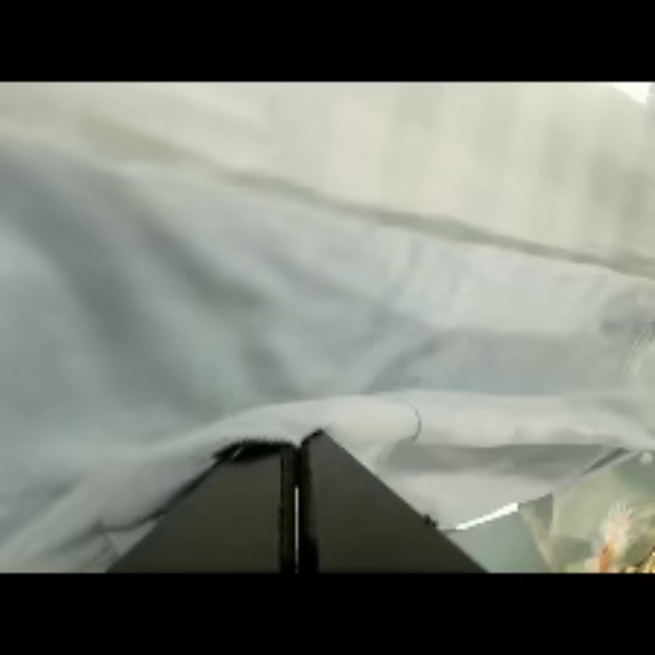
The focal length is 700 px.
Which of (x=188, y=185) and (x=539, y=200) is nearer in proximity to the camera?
(x=188, y=185)

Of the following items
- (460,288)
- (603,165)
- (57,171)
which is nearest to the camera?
(57,171)

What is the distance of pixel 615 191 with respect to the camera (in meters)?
0.565

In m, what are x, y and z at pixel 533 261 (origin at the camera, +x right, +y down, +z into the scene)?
(0.159, -0.054, 0.489)

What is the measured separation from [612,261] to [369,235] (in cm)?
31.3

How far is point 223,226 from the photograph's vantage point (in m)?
0.297

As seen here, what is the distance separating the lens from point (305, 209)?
0.327 m

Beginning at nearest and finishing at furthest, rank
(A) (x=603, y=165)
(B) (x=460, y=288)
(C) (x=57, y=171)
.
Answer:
(C) (x=57, y=171), (B) (x=460, y=288), (A) (x=603, y=165)

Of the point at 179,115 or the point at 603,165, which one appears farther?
the point at 603,165

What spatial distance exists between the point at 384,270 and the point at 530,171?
0.157 meters

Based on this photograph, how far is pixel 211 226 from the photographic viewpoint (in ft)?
0.961

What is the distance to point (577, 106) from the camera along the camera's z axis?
49.9 centimetres

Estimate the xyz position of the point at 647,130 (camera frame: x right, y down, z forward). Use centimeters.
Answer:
(28.9, -17.6, 59.3)

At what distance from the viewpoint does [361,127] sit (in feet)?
1.118

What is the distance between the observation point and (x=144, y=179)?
26.6 cm

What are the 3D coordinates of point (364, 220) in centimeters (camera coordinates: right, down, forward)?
(3.0, -6.0, 35.7)

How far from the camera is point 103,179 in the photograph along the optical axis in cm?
25.6

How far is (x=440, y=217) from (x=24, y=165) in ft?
0.785

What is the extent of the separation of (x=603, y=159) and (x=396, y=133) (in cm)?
26.1

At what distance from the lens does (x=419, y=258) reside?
397 mm

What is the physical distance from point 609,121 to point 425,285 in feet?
0.821

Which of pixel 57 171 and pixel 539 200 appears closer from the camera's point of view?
pixel 57 171

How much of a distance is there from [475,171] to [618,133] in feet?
0.684
